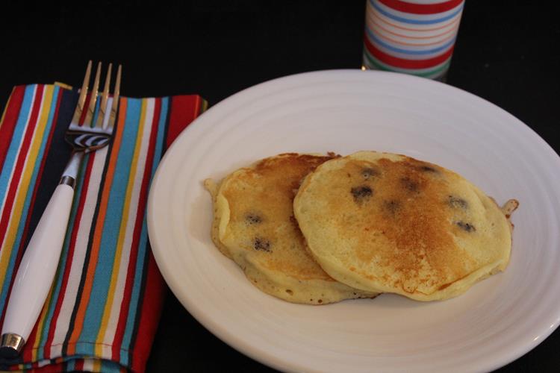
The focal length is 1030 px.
Quick one: is the silver fork tines at pixel (87, 128) under 6 cm wide?
Answer: yes
How far away does the silver fork tines at pixel (87, 128) sit from the point where this was shot, in cm?
Answer: It's 69.5 cm away.
How long would the pancake at pixel (402, 225) be if I held it up to a ruler, in cm?
Answer: I make the pancake at pixel (402, 225) about 12.7 cm.
